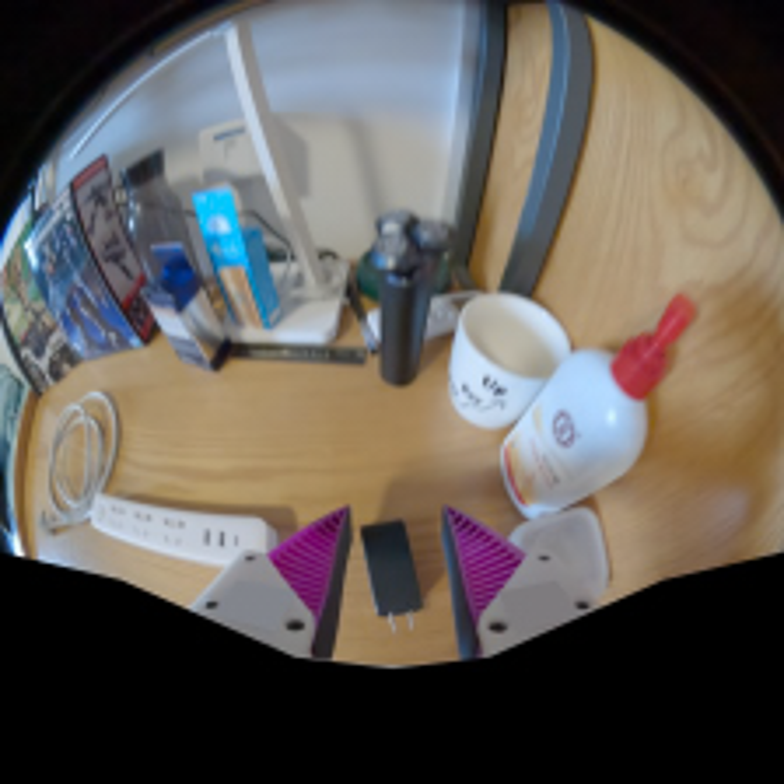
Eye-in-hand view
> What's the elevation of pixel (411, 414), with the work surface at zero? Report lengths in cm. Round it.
0 cm
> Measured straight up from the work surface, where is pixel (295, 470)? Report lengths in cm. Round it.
0 cm
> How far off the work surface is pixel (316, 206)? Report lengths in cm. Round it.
8 cm
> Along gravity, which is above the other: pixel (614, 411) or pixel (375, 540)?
pixel (614, 411)
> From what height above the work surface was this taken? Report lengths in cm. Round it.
25 cm
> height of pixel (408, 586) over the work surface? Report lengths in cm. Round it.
4 cm
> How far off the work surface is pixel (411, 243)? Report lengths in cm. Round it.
15 cm
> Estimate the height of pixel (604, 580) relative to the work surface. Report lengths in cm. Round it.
4 cm
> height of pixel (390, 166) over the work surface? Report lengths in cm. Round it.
14 cm
